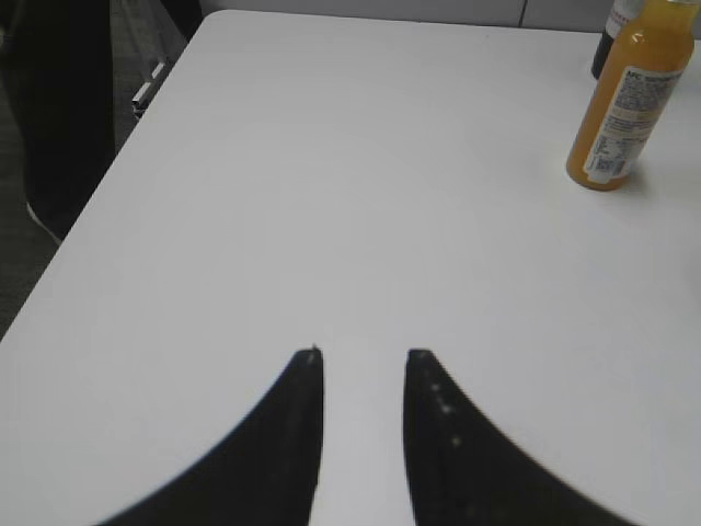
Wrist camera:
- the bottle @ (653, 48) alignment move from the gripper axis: 208 mm right / 70 mm up.
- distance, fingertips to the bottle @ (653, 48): 379 mm.
